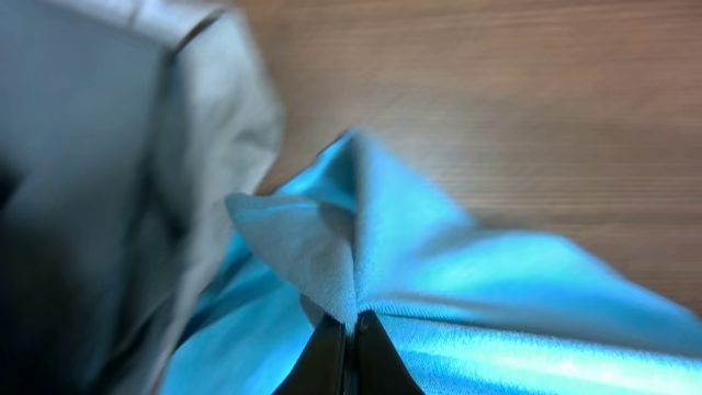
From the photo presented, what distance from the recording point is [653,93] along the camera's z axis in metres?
0.258

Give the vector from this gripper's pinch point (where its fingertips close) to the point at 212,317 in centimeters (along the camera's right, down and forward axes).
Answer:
(-8.2, 3.7, 11.6)

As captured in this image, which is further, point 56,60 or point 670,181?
point 670,181

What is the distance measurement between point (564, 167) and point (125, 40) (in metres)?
0.293

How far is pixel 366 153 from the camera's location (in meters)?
0.227

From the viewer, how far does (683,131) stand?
260 mm

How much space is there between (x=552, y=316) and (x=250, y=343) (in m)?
0.192

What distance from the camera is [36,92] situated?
20.2 cm

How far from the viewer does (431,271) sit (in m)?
0.213

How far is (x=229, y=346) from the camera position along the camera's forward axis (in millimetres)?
210

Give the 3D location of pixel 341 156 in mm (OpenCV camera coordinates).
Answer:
(-7, -27, 225)

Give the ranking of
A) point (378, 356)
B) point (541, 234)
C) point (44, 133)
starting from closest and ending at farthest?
point (378, 356) < point (44, 133) < point (541, 234)

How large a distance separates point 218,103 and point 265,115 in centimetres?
2.8

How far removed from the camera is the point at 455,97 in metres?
0.239

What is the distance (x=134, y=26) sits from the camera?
0.208 meters

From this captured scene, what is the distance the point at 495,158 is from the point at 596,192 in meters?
0.080

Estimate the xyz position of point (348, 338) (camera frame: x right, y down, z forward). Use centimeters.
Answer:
(-0.1, 3.0, 7.6)

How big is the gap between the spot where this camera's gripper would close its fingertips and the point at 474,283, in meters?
0.149

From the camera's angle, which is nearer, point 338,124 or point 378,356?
point 378,356

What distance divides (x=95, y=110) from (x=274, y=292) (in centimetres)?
14.9

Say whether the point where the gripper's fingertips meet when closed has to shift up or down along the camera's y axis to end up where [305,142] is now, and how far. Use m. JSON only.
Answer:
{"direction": "up", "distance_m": 0.070}

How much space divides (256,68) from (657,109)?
0.939 feet

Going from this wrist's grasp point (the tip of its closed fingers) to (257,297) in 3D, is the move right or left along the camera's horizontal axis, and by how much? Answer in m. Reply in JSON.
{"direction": "left", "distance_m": 0.056}

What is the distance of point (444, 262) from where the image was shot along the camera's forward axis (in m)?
0.215

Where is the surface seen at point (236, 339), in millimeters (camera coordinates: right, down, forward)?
(-69, 84, 211)

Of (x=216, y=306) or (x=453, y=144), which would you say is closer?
(x=216, y=306)

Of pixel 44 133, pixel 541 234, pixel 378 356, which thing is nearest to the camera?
pixel 378 356
